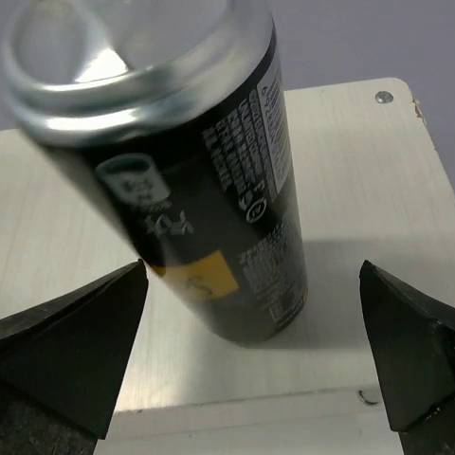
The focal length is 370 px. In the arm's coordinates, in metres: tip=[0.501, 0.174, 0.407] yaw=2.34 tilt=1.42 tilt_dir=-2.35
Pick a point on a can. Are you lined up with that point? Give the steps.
Can: pixel (153, 100)
Going straight down, the gripper lands at: (251, 271)
Gap right in the image ≈ -0.003 m
Gap up in the image ≈ -0.012 m, after correcting for the viewing angle (in raw pixels, the point is above the landing spot)
Image right, in the arm's axes = (cos(yaw), sin(yaw)) = (cos(2.34), sin(2.34)) = (-0.696, 0.718)
Image up, in the arm's axes = (-sin(yaw), cos(yaw)) = (-0.718, -0.696)
Move = gap right × image right + gap up × image up = -0.003 × (-0.696, 0.718) + (-0.012) × (-0.718, -0.696) = (0.011, 0.006) m
Target = tip + move = (0.501, 0.174) + (0.011, 0.006) = (0.512, 0.180) m
Length of the move = √(0.011² + 0.006²) = 0.013 m
Lined up (within 0.02 m)? 0.013 < 0.02, so yes
